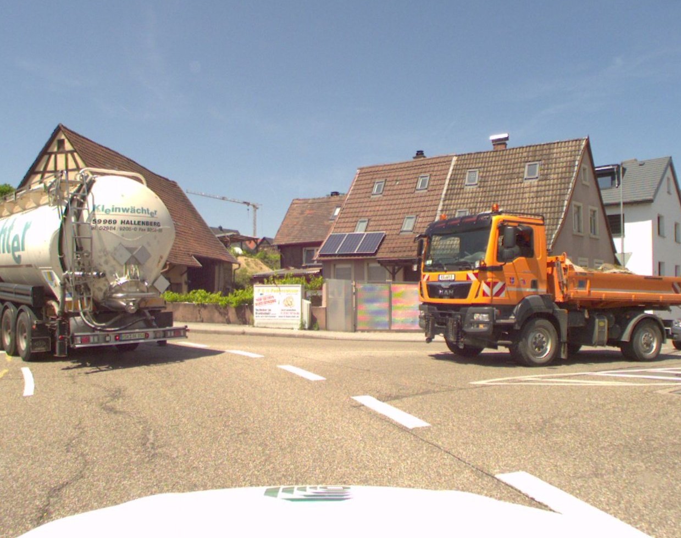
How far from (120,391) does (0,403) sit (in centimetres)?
156

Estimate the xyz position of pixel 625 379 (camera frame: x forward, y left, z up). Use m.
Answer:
(9.22, -4.69, -1.82)

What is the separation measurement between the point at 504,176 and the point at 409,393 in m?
20.2

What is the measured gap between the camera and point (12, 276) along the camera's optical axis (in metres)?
11.8

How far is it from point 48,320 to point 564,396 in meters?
9.39

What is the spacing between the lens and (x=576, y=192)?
2382cm

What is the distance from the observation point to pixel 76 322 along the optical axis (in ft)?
30.2

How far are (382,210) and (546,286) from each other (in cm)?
1594

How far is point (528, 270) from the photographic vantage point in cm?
1075

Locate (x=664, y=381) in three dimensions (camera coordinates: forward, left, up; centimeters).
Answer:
(912, -525, -183)

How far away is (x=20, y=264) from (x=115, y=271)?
3.04 metres

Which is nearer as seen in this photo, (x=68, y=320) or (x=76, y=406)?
(x=76, y=406)

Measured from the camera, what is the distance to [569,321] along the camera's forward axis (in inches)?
445

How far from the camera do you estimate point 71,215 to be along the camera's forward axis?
9.16 meters

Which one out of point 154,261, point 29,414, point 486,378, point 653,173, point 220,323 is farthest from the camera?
point 653,173

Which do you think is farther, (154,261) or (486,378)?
(154,261)

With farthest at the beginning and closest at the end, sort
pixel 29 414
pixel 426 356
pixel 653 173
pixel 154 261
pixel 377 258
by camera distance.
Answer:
pixel 653 173 → pixel 377 258 → pixel 426 356 → pixel 154 261 → pixel 29 414

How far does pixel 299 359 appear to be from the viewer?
1076 cm

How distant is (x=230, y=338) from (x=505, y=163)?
16.3 metres

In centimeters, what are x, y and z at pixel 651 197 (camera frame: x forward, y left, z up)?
(2995, -1639, 372)

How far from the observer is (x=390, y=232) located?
84.5 feet

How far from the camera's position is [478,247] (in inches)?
491

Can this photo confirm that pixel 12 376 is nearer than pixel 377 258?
Yes
